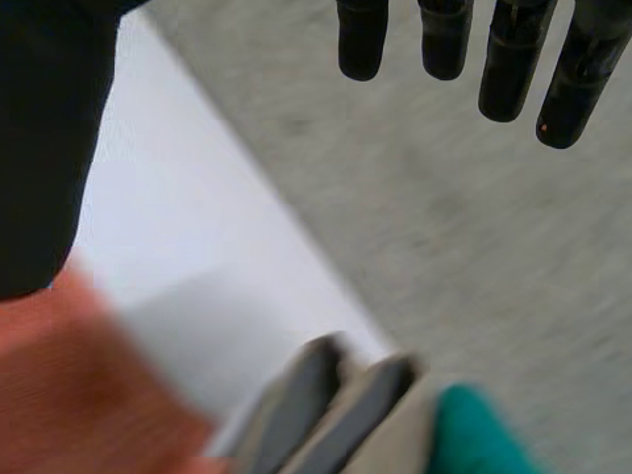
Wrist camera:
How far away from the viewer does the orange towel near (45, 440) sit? 9.0 inches
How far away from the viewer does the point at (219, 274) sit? 16.7 inches
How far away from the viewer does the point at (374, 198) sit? 24.1 inches
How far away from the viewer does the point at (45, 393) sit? 9.6 inches
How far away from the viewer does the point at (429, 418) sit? 10.9 inches
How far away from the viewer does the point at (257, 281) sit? 18.5 inches
